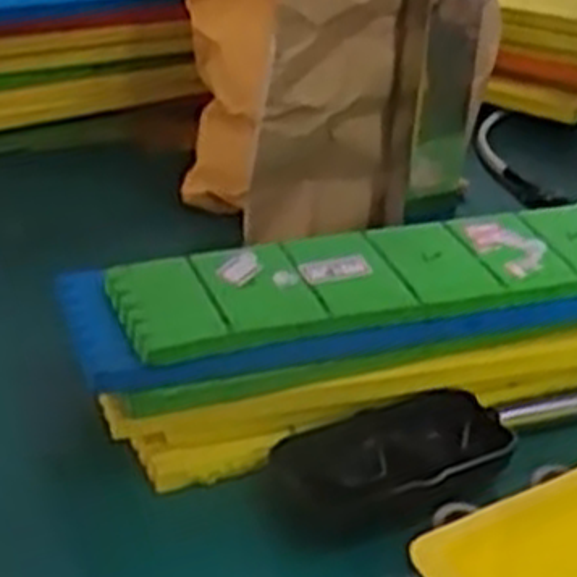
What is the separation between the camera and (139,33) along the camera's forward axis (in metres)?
0.795

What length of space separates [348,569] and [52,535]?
127 millimetres

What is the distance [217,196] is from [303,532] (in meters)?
0.271

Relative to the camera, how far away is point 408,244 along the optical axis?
0.591 meters

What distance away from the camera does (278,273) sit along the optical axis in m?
0.563

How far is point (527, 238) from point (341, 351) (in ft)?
0.422

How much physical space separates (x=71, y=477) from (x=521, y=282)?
22.8cm

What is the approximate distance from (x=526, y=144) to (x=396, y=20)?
300 millimetres

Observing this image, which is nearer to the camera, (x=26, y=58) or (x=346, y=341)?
(x=346, y=341)

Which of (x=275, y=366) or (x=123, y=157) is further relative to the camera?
(x=123, y=157)

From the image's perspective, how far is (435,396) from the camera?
57.6cm

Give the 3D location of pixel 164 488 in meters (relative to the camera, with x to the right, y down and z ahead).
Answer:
(-0.054, 0.087, 0.542)

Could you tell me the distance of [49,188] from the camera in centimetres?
78.5

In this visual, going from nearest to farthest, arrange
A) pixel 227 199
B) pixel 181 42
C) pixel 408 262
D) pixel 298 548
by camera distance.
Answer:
pixel 298 548 < pixel 408 262 < pixel 227 199 < pixel 181 42

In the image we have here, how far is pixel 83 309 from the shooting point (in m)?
0.552

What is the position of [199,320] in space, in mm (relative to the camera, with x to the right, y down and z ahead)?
(-37, 13, 520)

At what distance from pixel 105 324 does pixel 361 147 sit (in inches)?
6.74

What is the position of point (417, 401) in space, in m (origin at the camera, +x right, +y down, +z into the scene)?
(0.061, 0.053, 0.572)

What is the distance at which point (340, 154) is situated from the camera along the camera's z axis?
2.080 ft

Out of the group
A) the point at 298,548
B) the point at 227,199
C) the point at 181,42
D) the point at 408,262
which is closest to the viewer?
the point at 298,548

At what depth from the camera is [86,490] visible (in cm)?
53.9

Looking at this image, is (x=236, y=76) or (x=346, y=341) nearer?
(x=346, y=341)

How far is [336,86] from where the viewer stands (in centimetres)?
60.0
